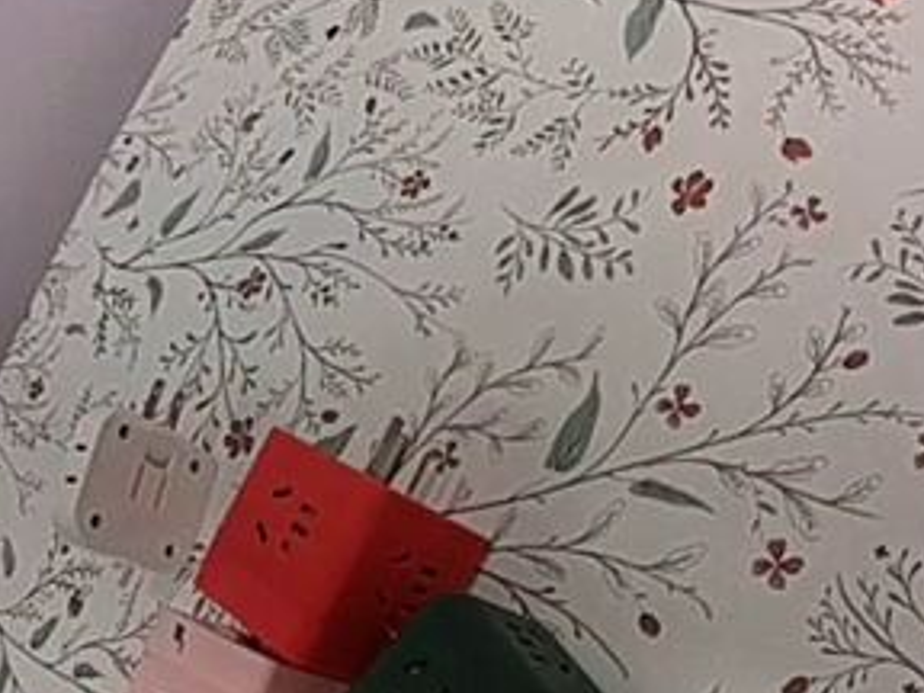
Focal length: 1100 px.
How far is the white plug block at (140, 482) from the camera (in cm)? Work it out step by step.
Real span: about 5.4 cm
Endpoints: (116, 556), (160, 425)
Span in pixels = sqrt((160 - 116)^2 + (556 - 425)^2) = 138 px
Depth = focal length * real span / span in pixels = 1100 * 5.4 / 138 = 43.0 cm
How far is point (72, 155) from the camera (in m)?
0.637
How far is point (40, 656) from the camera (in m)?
0.473
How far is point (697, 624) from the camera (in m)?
0.310
